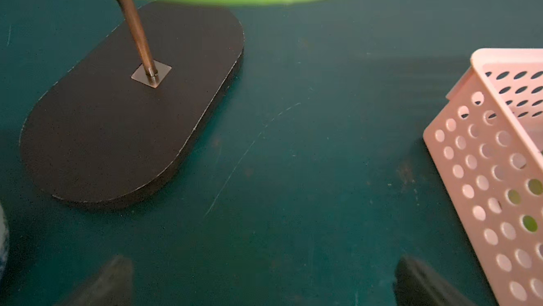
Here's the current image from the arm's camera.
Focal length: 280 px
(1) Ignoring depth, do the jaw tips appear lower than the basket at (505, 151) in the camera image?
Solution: Yes
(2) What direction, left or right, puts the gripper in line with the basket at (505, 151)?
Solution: Right
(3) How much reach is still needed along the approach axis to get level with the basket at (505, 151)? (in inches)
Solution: 3.0 in
